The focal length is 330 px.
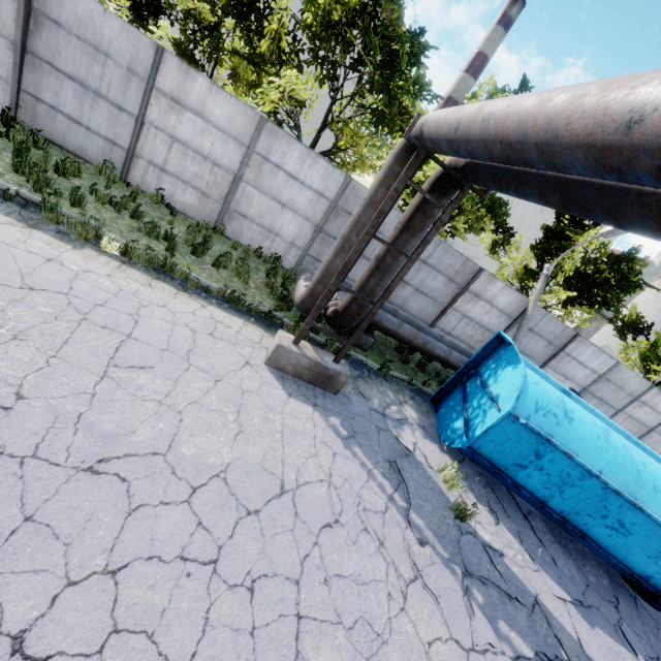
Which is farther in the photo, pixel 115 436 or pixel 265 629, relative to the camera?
pixel 115 436

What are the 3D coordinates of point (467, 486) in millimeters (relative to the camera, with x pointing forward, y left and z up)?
(7340, -3039, -3475)

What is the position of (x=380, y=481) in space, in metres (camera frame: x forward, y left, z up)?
(6.00, -0.91, -2.75)

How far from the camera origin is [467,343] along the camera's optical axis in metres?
13.8

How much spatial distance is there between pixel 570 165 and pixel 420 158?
3.37 metres

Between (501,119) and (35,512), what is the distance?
18.5ft

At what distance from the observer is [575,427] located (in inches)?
267

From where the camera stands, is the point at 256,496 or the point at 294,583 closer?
the point at 294,583

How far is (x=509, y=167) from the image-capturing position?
4039 mm

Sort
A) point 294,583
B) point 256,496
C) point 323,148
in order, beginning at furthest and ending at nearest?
point 323,148 > point 256,496 > point 294,583

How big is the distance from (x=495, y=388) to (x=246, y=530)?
5.98 meters

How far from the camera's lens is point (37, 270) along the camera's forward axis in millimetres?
5461

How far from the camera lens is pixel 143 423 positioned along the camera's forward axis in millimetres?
4383

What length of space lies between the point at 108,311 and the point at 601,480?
9.74m

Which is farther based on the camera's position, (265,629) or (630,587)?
(630,587)

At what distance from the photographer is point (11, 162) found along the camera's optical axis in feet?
24.7

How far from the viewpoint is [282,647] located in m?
3.35

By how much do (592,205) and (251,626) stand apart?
203 inches

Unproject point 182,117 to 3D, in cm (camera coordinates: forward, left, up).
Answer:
(927, 416, 598)

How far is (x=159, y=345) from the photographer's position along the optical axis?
5.64 metres

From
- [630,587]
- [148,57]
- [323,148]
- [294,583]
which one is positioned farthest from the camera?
[323,148]

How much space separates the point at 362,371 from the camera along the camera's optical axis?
29.3 feet

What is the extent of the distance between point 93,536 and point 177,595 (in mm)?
995
